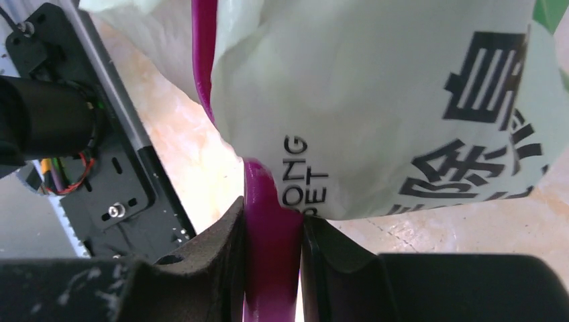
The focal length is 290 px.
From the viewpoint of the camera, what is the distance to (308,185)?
96mm

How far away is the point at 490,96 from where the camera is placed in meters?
0.077

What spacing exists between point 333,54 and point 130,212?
0.249 metres

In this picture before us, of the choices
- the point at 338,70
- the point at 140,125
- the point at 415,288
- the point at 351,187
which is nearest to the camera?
the point at 415,288

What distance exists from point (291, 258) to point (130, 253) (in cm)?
22.5

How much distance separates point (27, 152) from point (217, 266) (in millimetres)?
213

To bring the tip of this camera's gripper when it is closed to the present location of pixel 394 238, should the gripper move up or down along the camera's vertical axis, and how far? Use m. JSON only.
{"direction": "down", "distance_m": 0.034}

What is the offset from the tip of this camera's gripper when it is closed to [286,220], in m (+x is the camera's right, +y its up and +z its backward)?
(0.005, 0.000, 0.045)

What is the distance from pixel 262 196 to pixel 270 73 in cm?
4.3

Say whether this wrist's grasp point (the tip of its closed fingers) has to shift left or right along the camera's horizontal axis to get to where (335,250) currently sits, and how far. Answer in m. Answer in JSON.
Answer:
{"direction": "right", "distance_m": 0.018}

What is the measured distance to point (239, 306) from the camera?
0.310 feet

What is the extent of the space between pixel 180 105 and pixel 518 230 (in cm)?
26.2

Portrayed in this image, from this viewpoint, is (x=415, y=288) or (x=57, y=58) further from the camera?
(x=57, y=58)

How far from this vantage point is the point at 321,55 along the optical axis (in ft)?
0.245

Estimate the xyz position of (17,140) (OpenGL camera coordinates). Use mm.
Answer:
(-183, 15, -197)

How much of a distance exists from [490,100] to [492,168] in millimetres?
27

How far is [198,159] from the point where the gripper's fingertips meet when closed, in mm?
118

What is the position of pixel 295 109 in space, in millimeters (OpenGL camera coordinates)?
(3, 15, -82)

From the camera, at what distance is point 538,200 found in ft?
0.600

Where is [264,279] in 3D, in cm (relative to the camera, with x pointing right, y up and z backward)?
(-0.8, -4.4, -11.0)

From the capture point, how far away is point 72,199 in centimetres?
28.0

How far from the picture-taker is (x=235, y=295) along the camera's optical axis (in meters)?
0.087

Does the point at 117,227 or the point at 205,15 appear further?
the point at 117,227

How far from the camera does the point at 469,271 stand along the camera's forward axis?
0.034 meters

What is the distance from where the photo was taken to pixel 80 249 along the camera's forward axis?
0.288 metres

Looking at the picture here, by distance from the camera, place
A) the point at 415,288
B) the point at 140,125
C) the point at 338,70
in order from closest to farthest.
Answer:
the point at 415,288
the point at 338,70
the point at 140,125

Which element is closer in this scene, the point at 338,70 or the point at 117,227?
the point at 338,70
